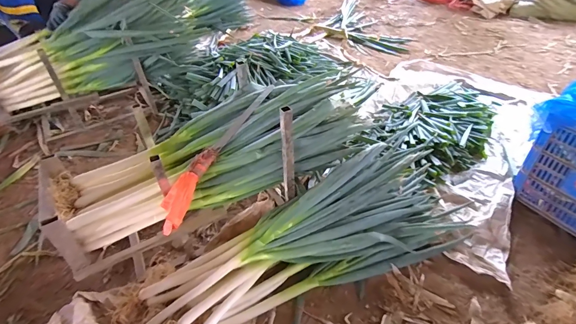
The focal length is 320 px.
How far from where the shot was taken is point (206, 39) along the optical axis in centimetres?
246.0

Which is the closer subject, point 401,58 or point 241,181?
point 241,181

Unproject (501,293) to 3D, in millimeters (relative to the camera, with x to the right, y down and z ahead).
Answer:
(642, 395, 954)

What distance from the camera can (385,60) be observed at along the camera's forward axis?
7.087 feet

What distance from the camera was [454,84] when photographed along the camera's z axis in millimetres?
1878

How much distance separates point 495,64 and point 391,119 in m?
1.056

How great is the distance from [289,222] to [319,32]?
1.997 meters

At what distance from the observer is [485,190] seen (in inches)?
49.42

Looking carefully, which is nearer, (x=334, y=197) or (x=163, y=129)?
(x=334, y=197)

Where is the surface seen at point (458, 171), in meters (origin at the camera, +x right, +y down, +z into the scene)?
(0.704, 0.038, 1.310)

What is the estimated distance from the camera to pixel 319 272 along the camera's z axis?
976 millimetres

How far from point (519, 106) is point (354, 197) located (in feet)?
4.307

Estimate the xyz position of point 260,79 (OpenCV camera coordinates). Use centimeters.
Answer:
(-15.3, -46.5, 178.2)

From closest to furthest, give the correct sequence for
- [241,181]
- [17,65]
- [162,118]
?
1. [241,181]
2. [17,65]
3. [162,118]

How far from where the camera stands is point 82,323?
783 millimetres

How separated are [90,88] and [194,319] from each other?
124.9cm

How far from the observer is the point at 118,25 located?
1377 mm

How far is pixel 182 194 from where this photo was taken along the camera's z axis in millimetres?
794

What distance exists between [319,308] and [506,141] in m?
1.196

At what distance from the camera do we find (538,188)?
1.118m

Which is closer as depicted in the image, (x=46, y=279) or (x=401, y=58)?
(x=46, y=279)

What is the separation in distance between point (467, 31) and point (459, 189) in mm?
1680

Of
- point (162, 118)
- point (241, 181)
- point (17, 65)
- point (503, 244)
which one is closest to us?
point (241, 181)
